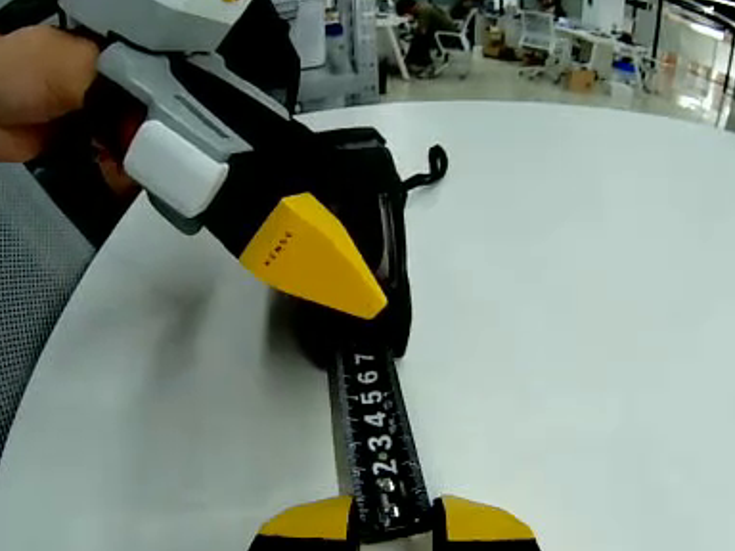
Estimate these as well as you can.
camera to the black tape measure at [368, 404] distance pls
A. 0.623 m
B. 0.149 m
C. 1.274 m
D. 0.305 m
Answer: B
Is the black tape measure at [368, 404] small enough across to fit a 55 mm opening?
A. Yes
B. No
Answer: A
